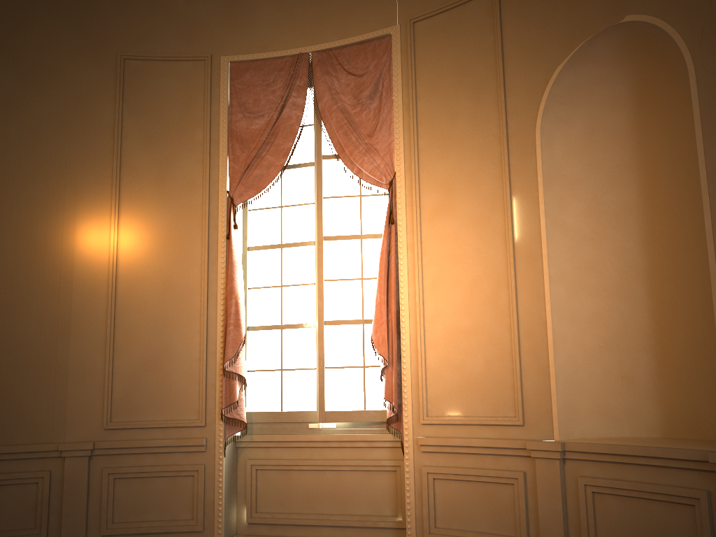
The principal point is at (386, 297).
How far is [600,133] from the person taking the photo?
3.80 m

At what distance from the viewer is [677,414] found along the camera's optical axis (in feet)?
11.2

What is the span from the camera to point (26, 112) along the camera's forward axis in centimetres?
450

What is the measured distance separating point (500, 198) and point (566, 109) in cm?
66

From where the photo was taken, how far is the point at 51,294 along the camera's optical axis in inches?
172

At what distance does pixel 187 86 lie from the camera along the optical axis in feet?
15.6

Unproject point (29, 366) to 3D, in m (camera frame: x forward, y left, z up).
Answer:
(4.27, 2.46, -0.48)

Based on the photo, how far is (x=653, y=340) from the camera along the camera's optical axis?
3.55m

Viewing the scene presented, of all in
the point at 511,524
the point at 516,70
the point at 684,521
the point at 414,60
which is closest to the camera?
the point at 684,521

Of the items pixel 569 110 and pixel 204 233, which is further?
pixel 204 233

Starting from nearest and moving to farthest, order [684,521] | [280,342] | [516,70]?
[684,521] → [516,70] → [280,342]

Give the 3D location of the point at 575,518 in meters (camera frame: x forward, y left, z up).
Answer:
(3.34, -1.02, -1.19)

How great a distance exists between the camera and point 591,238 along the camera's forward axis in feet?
12.2

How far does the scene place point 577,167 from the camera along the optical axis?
12.4 feet

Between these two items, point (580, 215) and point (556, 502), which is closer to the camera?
point (556, 502)

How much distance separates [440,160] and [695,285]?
5.72 ft

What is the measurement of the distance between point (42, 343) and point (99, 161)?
139 centimetres

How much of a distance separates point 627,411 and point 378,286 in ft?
5.63

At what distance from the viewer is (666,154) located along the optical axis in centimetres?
357

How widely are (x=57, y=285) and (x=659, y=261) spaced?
399cm

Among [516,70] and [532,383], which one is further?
[516,70]

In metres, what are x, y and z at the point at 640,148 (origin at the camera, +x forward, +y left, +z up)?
(3.70, -1.51, 0.89)

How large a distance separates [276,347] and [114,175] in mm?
1738
